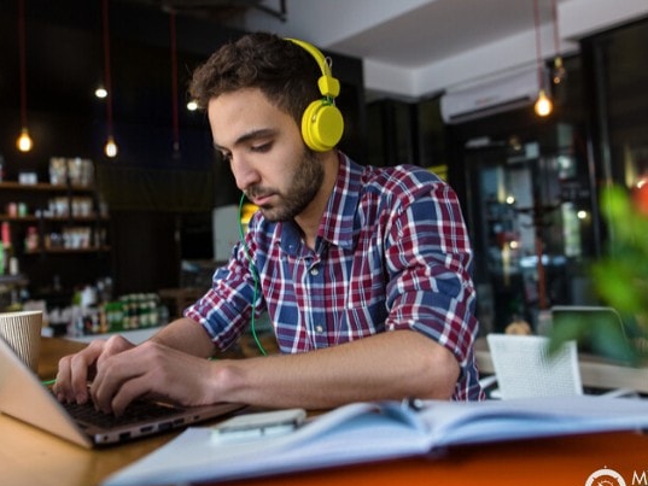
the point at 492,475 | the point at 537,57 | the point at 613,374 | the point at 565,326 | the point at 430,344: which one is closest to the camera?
the point at 565,326

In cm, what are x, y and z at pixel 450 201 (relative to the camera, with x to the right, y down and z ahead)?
(25, -8, 126)

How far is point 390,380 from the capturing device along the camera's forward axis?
35.5 inches

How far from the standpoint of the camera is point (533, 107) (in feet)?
17.3

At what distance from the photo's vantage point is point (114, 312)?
530 centimetres

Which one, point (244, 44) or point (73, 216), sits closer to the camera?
point (244, 44)

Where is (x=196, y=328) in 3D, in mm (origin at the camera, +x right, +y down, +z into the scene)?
(-303, 202, 1459)

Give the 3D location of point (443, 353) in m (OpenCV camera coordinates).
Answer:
(0.18, 0.17, 0.95)

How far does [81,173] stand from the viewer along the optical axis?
6064 mm

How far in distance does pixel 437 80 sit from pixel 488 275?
6.34ft

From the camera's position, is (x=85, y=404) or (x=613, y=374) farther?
(x=613, y=374)

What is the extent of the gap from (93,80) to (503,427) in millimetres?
5282

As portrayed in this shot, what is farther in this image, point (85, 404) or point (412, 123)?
point (412, 123)

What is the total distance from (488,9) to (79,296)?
4366 millimetres

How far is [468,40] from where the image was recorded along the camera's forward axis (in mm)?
5404

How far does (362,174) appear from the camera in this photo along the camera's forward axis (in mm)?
1427

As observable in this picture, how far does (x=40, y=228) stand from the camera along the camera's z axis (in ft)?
18.7

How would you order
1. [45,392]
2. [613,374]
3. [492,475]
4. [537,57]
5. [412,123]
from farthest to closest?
1. [412,123]
2. [537,57]
3. [613,374]
4. [45,392]
5. [492,475]

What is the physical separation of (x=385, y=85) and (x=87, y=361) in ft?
17.4

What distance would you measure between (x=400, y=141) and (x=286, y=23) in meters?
1.63

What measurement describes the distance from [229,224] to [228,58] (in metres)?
5.17

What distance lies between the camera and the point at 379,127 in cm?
635

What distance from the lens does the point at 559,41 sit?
16.0 feet
